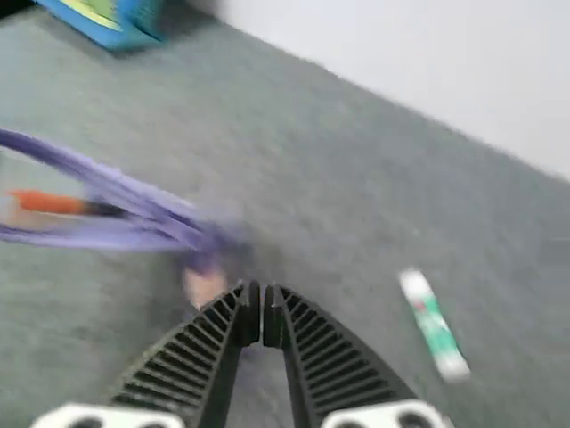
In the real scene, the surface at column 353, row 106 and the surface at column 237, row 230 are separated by 0.217 m, point to point.
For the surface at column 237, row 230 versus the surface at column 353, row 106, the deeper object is the surface at column 353, row 106.
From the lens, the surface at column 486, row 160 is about 0.427 m away.
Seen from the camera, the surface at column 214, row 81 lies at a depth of 0.482 m.
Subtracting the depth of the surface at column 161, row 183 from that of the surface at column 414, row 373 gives -0.091 m.
